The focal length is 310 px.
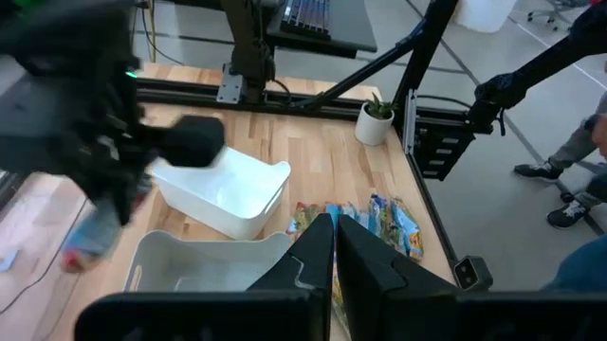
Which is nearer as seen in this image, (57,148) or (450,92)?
(57,148)

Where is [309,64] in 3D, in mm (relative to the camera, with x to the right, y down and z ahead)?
(29, -873, 2468)

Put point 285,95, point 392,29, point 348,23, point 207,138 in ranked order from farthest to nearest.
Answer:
1. point 392,29
2. point 348,23
3. point 285,95
4. point 207,138

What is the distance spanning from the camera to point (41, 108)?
0.583 feet

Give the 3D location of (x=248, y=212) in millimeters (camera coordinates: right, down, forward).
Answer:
(-88, 61, 473)

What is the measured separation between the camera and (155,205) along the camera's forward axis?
51.7 centimetres

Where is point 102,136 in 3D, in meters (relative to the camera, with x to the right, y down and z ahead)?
(-0.138, -0.025, 0.206)

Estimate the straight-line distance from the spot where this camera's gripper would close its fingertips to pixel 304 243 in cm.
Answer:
3.2

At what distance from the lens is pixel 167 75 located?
0.78m

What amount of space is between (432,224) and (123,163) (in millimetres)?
520

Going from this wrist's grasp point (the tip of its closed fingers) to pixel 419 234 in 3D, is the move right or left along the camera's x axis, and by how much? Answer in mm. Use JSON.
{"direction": "right", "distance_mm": 187}

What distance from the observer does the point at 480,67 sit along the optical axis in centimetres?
305.6

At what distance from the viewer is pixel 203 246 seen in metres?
0.42

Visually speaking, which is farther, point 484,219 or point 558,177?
point 558,177

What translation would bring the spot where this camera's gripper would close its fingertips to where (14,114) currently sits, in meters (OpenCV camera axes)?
(-0.175, -0.053, 0.062)

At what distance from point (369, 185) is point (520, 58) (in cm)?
380.8

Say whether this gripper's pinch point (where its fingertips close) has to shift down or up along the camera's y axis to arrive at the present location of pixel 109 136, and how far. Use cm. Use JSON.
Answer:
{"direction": "up", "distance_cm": 4.5}

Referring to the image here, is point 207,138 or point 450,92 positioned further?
point 450,92

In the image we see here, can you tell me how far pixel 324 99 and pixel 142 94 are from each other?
0.42 metres

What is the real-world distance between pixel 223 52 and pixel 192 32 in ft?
1.45

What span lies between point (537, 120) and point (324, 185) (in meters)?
2.80

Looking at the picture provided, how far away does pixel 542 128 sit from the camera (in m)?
2.51

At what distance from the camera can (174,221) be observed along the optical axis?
50.0 centimetres

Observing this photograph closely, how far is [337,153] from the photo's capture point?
2.217 ft

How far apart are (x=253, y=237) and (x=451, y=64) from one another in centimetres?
317.9

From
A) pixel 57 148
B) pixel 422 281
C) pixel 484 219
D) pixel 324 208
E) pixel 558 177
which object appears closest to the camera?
pixel 422 281

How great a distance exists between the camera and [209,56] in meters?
2.54
